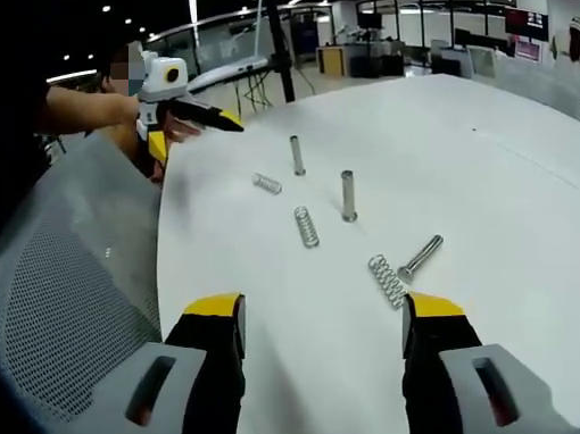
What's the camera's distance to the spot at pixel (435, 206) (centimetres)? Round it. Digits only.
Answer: 24
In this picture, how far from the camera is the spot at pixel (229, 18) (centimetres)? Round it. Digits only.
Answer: 400
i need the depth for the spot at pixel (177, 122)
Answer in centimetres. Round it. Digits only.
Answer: 33
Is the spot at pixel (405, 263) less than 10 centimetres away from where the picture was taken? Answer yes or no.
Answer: no
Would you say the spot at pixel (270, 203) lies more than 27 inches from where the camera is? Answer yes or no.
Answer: no
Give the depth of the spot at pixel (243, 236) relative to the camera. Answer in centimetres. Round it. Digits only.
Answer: 27
